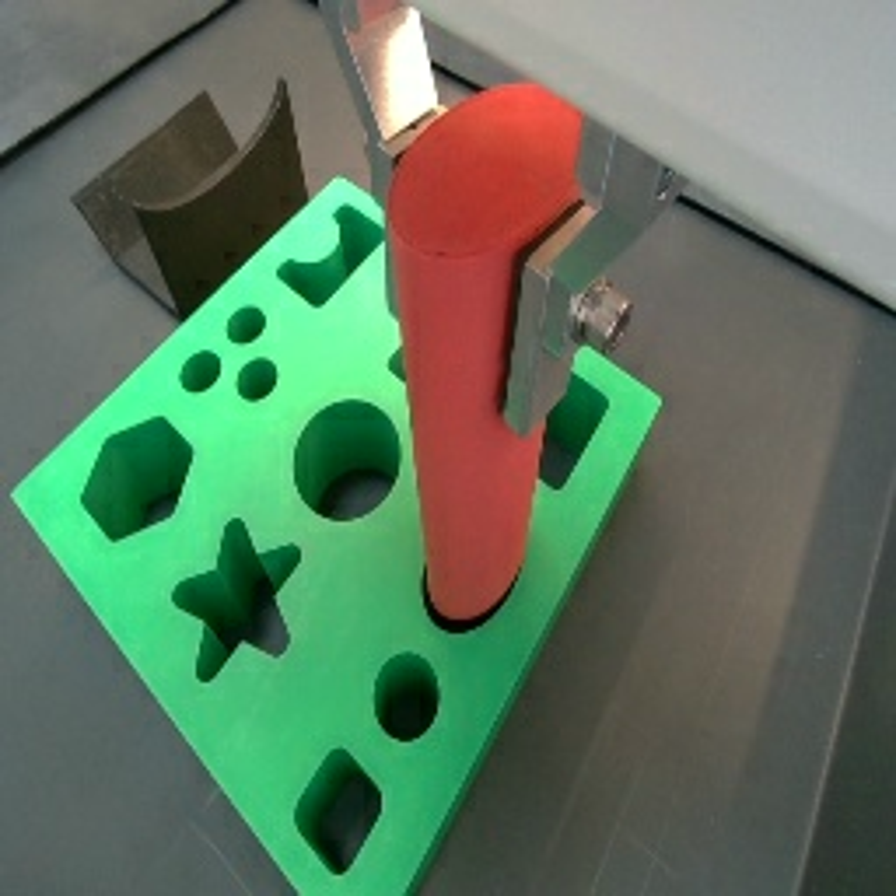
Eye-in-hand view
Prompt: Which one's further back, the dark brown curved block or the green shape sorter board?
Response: the dark brown curved block

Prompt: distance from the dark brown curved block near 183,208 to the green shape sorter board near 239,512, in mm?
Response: approximately 164 millimetres

